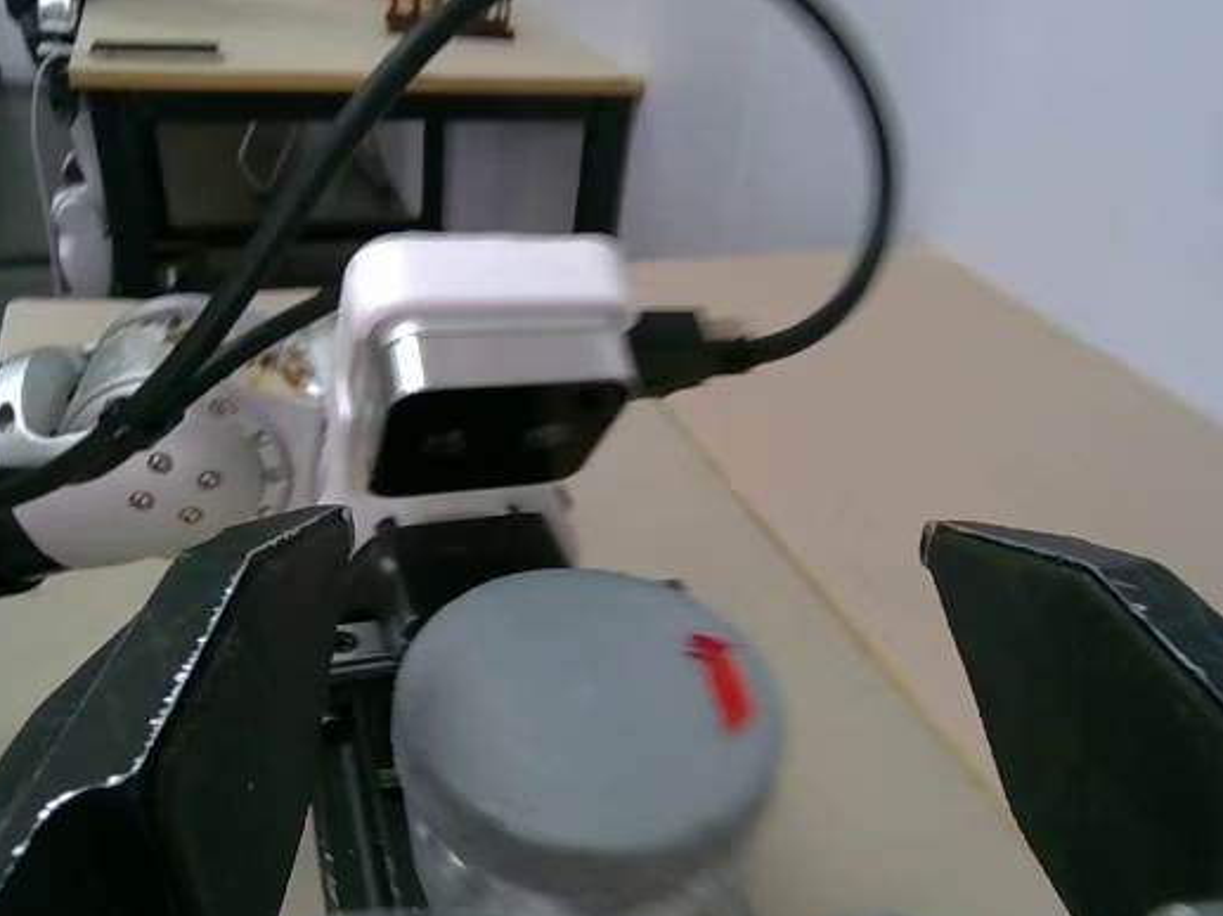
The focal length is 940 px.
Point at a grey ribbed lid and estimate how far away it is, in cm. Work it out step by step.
Pixel: (576, 753)
Edge pixels: (393, 733), (781, 733)
Size in the image = 781 - 393 = 388 px
Real size ≈ 5.0 cm
Distance from the camera = focal length * real size / size in the image = 940 * 5.0 / 388 = 12.1 cm
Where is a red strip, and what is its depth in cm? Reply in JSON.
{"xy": [725, 678], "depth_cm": 12.6}
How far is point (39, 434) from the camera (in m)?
0.240
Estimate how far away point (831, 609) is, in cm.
45.7
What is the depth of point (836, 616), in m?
0.452
